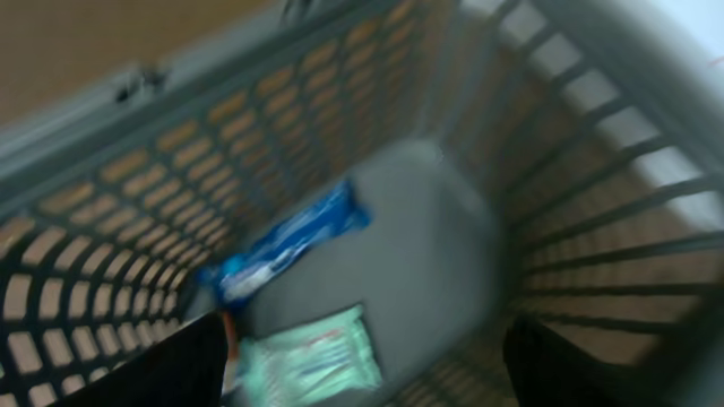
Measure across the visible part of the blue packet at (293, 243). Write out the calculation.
Actual size ≈ 18.0 cm
Edges: (216, 292), (356, 204)
Size in pixels = √((356 - 216)² + (292 - 204)²) = 165 px
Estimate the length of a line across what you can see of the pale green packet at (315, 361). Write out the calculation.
Actual size ≈ 13.4 cm
Edges: (243, 381), (370, 346)
Size in pixels = √((370 - 243)² + (381 - 346)²) = 132 px
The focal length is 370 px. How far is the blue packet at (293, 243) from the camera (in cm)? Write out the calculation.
Depth = focal length × actual size / size in pixels = 370 × 18.0 / 165 = 40.4 cm
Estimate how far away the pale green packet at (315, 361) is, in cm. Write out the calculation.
Depth = focal length × actual size / size in pixels = 370 × 13.4 / 132 = 37.6 cm
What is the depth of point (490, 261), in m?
0.429
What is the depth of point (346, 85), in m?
0.298
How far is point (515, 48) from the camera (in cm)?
29.1
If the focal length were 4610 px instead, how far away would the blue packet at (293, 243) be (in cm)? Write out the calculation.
Depth = focal length × actual size / size in pixels = 4610 × 18.0 / 165 = 502.9 cm
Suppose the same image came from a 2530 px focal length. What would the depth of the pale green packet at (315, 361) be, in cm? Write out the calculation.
Depth = focal length × actual size / size in pixels = 2530 × 13.4 / 132 = 256.8 cm
